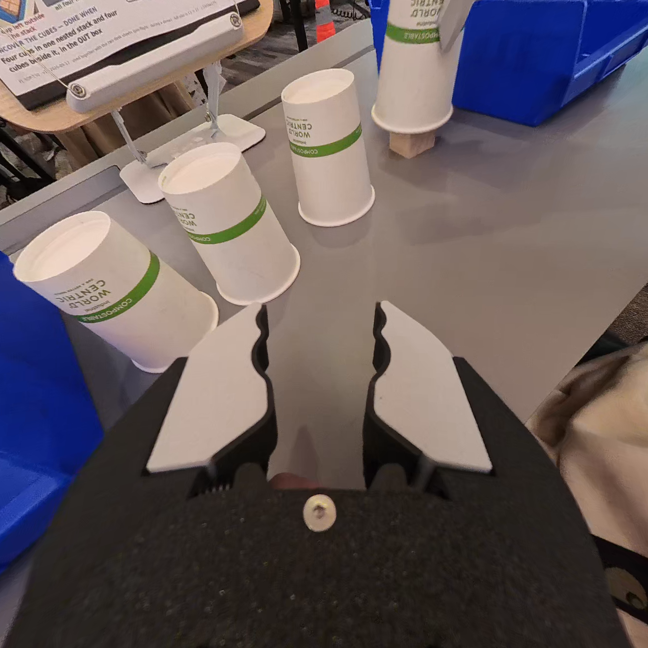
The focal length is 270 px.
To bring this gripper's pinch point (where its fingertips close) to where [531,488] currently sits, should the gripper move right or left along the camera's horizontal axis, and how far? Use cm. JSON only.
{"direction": "right", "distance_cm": 4.4}

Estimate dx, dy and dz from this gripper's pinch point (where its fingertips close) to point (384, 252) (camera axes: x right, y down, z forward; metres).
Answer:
(0.060, -0.060, 0.119)

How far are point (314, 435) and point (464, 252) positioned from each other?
20.1 centimetres

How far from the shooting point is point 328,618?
0.038 m

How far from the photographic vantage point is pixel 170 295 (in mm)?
209

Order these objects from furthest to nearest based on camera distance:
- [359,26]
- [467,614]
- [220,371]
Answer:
[359,26], [220,371], [467,614]

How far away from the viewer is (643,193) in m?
0.240

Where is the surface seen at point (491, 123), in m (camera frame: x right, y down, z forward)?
(0.209, -0.251, 0.340)

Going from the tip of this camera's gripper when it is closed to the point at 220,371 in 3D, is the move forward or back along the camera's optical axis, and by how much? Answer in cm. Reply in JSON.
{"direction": "back", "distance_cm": 5.9}

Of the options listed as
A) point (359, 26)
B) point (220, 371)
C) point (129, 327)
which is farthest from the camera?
point (359, 26)

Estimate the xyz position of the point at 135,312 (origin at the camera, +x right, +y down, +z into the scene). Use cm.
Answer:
(-13.2, -0.8, 19.1)

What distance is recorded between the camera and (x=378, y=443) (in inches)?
2.81

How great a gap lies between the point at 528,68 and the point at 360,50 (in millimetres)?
429

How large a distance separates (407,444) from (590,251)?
0.265 metres

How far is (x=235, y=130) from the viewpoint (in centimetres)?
46.5

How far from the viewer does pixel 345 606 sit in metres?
0.039

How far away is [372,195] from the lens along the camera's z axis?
30.5 centimetres

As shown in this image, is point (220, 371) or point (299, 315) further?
point (299, 315)

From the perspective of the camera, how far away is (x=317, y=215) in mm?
293

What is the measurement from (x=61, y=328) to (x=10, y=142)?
2410 mm

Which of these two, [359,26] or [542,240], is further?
[359,26]

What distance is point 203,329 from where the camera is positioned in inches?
9.49

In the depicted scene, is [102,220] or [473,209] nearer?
[102,220]

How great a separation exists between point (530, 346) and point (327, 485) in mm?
167

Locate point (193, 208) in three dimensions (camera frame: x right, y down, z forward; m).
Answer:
(-0.088, -0.078, 0.183)

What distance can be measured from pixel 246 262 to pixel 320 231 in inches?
4.23

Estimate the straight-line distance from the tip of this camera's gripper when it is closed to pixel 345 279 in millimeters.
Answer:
118
